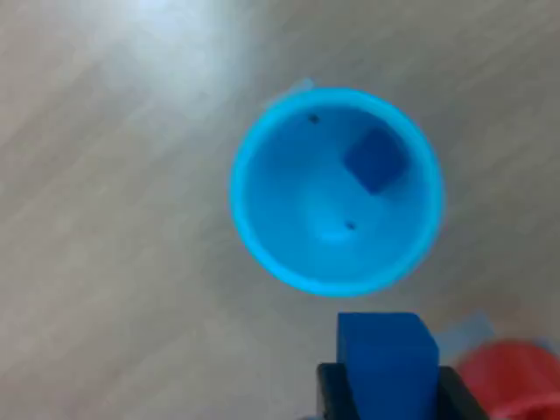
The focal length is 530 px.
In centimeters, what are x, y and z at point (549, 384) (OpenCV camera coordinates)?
(14.1, 9.0, 28.1)

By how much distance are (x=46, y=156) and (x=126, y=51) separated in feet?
0.279

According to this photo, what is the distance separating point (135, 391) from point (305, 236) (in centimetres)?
17.0

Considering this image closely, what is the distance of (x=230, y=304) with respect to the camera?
35.2cm

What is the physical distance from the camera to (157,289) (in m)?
0.355

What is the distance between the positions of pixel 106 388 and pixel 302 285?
195mm

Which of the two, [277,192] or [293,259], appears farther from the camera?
[277,192]

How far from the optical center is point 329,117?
1.012ft

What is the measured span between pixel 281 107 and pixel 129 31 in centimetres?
12.7

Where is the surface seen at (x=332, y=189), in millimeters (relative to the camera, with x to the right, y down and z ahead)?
(32, -13, 320)

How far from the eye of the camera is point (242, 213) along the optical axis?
0.261 m

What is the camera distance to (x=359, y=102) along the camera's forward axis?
24.1cm

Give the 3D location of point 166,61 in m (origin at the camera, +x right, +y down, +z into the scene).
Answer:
(-0.067, -0.089, 0.320)

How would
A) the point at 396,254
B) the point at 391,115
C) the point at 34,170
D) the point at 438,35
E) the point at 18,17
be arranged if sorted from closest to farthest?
the point at 391,115 → the point at 396,254 → the point at 438,35 → the point at 18,17 → the point at 34,170

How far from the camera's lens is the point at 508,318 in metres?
0.335

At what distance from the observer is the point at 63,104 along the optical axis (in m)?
0.333

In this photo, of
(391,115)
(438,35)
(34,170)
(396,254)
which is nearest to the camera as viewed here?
(391,115)

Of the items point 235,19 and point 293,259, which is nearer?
point 293,259

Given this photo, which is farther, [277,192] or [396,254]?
[277,192]

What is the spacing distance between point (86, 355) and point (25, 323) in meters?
0.047

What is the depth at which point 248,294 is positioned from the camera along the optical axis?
1.145 feet

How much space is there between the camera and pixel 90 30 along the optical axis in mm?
320

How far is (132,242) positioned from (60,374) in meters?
0.114
